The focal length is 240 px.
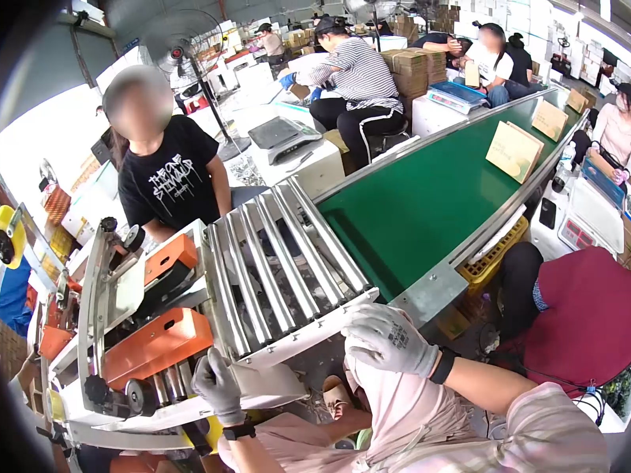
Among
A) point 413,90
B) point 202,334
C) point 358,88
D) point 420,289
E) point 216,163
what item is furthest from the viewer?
point 413,90

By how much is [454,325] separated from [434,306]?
30.1 cm

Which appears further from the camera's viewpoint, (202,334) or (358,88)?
(358,88)

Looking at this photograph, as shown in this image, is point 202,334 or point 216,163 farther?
point 216,163

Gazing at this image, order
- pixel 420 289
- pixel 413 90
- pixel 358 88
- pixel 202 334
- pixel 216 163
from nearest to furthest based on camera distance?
pixel 202 334, pixel 420 289, pixel 216 163, pixel 358 88, pixel 413 90

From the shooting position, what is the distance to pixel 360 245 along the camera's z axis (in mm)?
671

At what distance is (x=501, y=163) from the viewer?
26.27 inches

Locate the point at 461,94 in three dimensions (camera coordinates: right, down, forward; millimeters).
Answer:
(865, -901, 1115)

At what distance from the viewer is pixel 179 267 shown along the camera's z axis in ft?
1.845

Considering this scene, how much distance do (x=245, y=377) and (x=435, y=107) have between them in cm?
159.8

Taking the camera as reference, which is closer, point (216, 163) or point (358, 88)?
point (216, 163)

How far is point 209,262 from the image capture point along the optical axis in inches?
24.20

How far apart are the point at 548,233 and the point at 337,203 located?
0.820 m

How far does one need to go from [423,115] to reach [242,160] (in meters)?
1.406

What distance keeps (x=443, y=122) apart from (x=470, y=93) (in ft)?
1.006

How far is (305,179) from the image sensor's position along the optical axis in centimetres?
115.6

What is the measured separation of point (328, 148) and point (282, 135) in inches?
9.91

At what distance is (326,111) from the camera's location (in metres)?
1.369

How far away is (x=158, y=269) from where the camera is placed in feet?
1.705

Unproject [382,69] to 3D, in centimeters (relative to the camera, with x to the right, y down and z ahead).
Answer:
(33.8, -94.4, 108.8)

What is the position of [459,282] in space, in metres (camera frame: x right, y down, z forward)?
(0.359, 0.116, 0.522)

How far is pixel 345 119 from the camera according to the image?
1.068 meters

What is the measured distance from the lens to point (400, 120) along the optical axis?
4.623 ft
